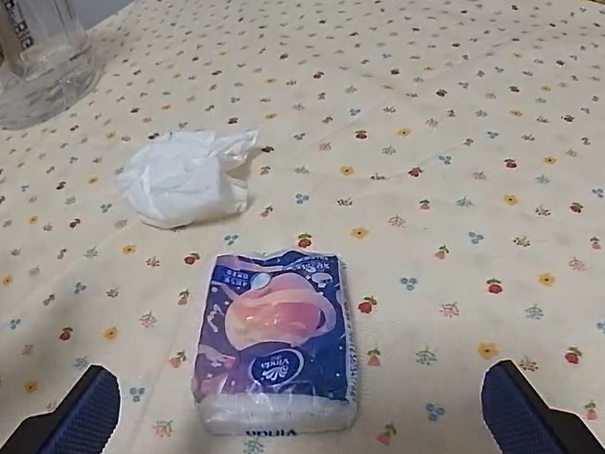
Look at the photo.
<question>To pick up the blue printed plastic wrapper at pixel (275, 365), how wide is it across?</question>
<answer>5.7 cm</answer>
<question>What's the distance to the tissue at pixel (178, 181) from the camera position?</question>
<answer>22.7 cm</answer>
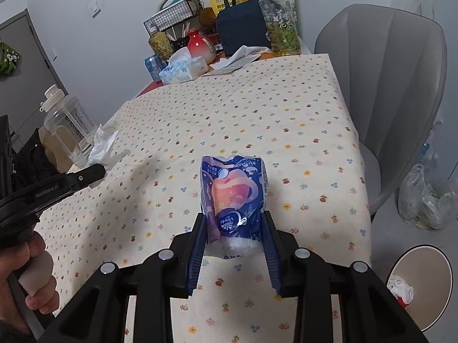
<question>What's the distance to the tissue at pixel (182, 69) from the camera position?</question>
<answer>52.5 cm</answer>
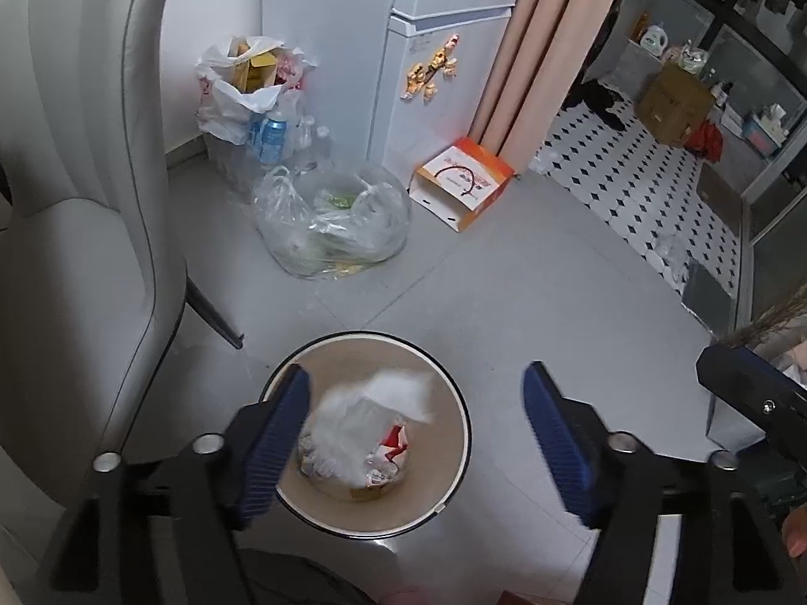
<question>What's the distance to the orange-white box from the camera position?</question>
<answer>108.3 cm</answer>
